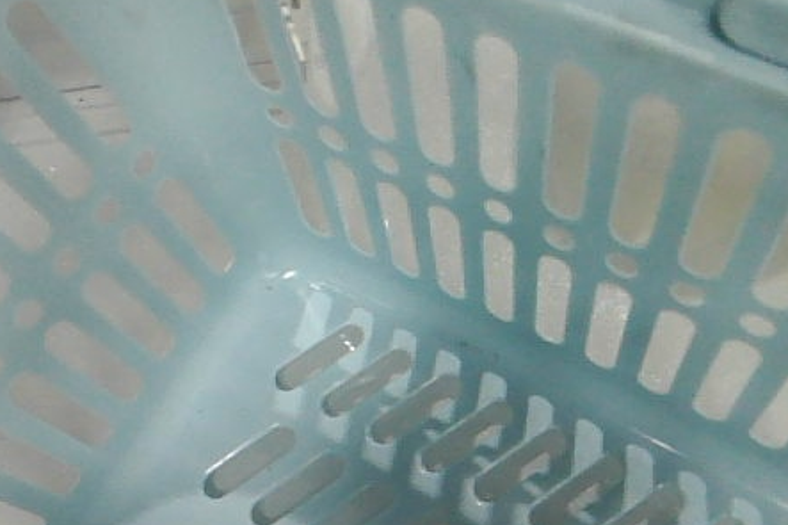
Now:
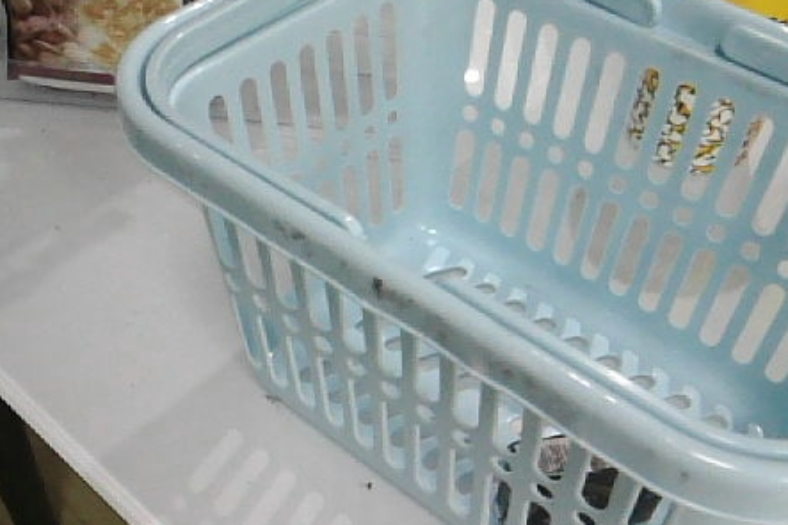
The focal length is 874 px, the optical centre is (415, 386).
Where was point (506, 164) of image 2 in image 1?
[367, 190]
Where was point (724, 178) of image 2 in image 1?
[765, 252]
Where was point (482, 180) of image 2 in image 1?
[345, 202]
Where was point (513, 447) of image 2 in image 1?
out of view
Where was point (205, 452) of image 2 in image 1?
out of view
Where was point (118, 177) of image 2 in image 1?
out of view
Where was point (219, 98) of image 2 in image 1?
out of view
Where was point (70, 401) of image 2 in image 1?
out of view
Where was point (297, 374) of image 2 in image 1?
out of view
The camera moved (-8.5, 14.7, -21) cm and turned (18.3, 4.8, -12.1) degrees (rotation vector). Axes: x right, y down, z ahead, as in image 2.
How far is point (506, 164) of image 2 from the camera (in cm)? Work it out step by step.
In image 1: (367, 190)
Lens distortion: small
Without the rotation = (367, 190) rotated by (-18.3, -4.8, 12.1) degrees = (307, 457)
Shift in y = 457 − 164 = 293 px
Pixels from centre = 457 − 386 = 71 px
Depth = (focal length × move down − pixels from centre × move ahead) / shift = (874 × 14.7 − 71 × (-21)) / 293 = (12847.8 − (-1491)) / 293 = 14338.8 / 293 = 48.9 cm
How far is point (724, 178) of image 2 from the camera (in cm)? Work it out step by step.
In image 1: (765, 252)
Lens distortion: small
Without the rotation = (765, 252) rotated by (-18.3, -4.8, 12.1) degrees = (678, 600)
Shift in y = 600 − 178 = 422 px
Pixels from centre = 600 − 386 = 214 px
Depth = (focal length × move down − pixels from centre × move ahead) / shift = (874 × 14.7 − 214 × (-21)) / 422 = (12847.8 − (-4494)) / 422 = 17341.8 / 422 = 41.1 cm
